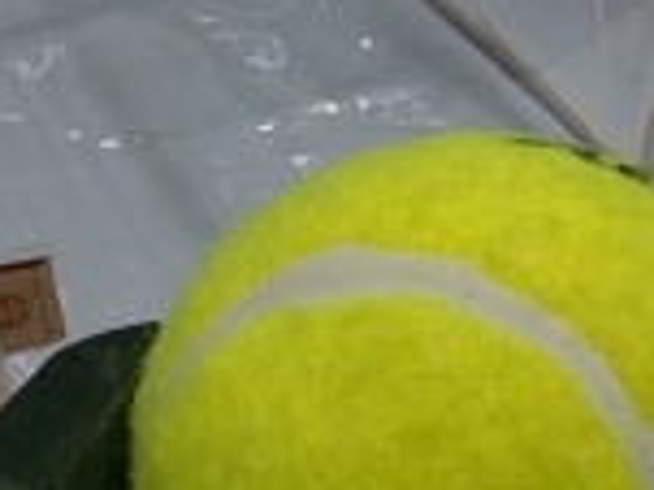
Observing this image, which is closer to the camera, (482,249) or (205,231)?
(482,249)

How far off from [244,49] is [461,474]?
368 millimetres

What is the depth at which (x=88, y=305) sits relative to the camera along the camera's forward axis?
310 millimetres

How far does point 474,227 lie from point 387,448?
18mm

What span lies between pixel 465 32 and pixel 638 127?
10.7cm

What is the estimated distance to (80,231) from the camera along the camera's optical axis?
33.6cm

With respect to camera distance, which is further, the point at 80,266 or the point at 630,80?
the point at 630,80

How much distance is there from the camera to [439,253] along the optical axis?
0.068 m

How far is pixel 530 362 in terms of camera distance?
63 mm

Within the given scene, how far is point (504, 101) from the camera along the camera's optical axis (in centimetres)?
38.9

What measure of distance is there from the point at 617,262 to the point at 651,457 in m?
0.014

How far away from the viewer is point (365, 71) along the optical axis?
1.323 ft

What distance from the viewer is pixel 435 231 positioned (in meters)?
0.070

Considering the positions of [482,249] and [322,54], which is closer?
[482,249]

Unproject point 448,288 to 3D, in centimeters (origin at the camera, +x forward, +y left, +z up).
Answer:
(6.6, -0.9, -0.3)

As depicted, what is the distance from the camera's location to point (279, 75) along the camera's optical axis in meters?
0.401

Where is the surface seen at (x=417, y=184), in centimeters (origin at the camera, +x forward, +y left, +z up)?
(7.4, -0.7, 0.5)

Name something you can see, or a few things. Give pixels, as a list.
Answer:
- clear bag [192,54]
